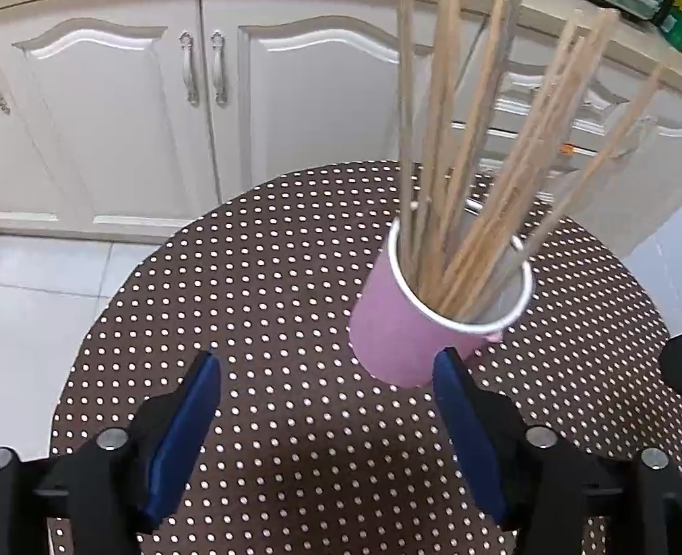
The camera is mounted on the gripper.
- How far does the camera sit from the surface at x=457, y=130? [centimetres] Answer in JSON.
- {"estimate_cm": 67.9}
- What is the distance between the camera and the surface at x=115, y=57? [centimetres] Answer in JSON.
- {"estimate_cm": 50.9}
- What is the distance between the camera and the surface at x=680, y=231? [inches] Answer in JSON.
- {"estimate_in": 34.4}
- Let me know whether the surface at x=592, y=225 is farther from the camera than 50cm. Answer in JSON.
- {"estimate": true}
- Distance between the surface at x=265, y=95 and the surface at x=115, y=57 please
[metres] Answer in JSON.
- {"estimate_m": 0.255}
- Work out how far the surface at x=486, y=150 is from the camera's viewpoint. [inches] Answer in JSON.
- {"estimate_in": 28.8}
